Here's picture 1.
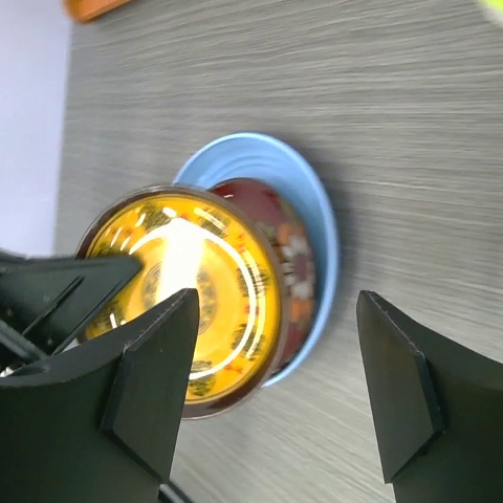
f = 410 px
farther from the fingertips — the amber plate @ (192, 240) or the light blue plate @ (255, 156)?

the light blue plate

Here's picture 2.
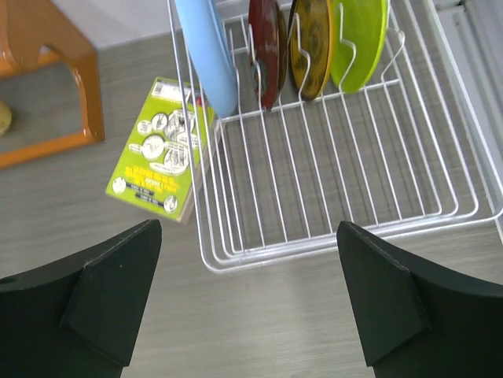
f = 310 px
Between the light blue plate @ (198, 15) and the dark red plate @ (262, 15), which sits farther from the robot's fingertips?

the dark red plate

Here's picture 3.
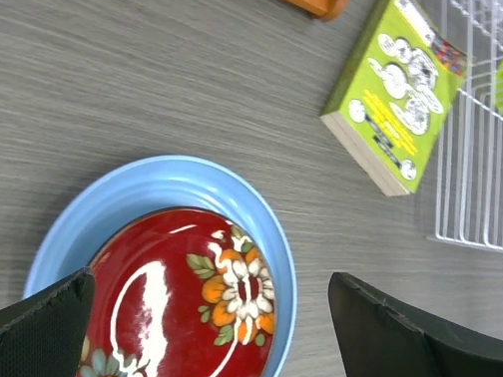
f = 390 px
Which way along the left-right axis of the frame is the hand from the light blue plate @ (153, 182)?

right

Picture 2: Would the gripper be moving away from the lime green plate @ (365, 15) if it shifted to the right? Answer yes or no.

no

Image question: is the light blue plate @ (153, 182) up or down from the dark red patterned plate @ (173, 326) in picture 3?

up

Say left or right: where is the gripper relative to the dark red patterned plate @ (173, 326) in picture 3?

right

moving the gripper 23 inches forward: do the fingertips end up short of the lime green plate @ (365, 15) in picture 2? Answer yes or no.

no

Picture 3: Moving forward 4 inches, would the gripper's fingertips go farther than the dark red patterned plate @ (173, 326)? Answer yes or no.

yes

